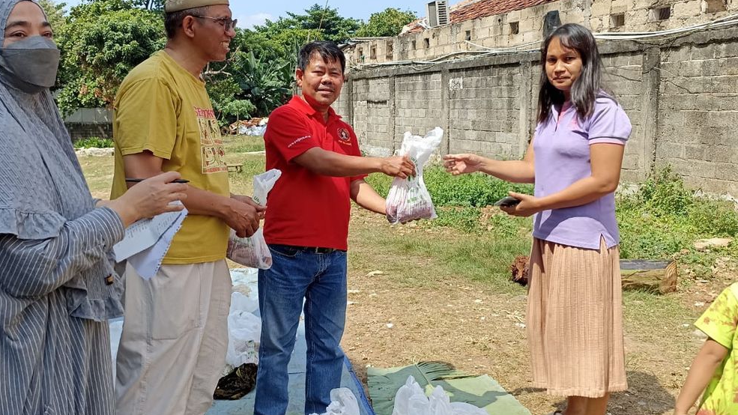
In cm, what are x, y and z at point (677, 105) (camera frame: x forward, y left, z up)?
(831, -370, 123)

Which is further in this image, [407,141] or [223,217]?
[407,141]

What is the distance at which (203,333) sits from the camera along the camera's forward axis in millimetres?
2534

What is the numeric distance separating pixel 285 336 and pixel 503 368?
70.5 inches

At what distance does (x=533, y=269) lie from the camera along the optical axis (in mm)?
3303

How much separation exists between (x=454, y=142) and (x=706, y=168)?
234 inches

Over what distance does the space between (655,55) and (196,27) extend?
7.45 meters

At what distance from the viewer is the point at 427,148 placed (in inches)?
129

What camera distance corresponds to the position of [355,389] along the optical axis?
388 cm

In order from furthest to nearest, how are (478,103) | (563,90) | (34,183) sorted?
1. (478,103)
2. (563,90)
3. (34,183)

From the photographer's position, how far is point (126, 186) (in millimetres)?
2388

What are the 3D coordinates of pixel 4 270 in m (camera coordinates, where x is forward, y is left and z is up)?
(1.64, 0.84, -0.15)

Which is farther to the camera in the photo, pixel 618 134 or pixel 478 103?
pixel 478 103

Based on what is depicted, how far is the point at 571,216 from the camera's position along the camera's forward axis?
309cm

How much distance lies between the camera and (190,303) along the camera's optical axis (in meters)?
2.42

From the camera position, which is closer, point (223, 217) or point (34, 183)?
point (34, 183)

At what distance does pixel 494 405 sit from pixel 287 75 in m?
26.6

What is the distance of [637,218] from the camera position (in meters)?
8.10

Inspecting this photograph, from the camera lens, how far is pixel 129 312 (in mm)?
2324

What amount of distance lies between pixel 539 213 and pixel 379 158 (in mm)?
802

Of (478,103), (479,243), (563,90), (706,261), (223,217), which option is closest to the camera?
(223,217)

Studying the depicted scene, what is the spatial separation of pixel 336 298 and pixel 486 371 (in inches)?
60.1

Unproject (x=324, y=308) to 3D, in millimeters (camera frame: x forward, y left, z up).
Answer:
(3226, 207, -466)
